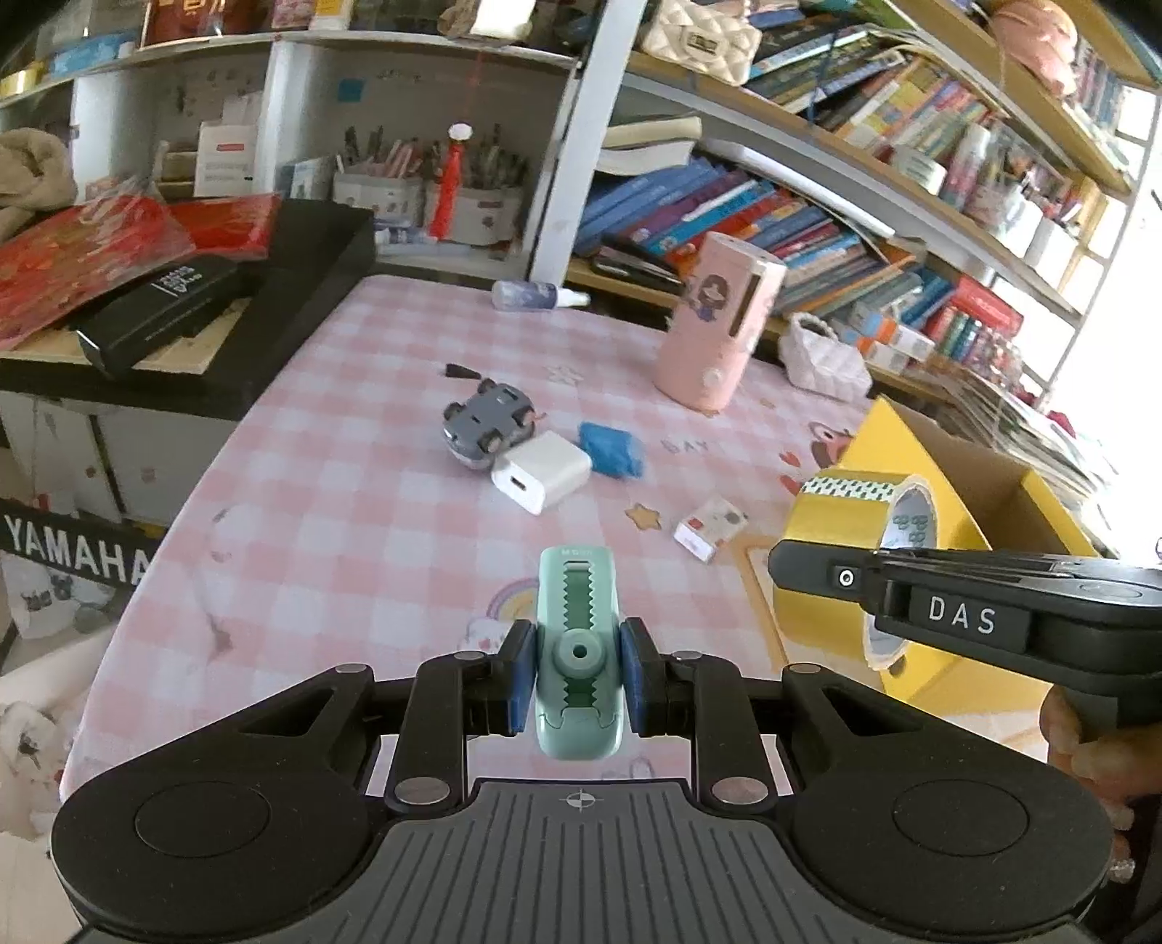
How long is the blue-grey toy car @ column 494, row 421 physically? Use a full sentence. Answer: The maximum extent of the blue-grey toy car @ column 494, row 421 is roughly 6.0 cm.
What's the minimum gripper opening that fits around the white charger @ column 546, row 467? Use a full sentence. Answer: The physical width of the white charger @ column 546, row 467 comes out to 5.8 cm.
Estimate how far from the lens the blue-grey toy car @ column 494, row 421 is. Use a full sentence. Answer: The range from the camera to the blue-grey toy car @ column 494, row 421 is 33.4 cm.
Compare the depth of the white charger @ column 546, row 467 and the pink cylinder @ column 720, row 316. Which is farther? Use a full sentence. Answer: For the white charger @ column 546, row 467 versus the pink cylinder @ column 720, row 316, the deeper object is the pink cylinder.
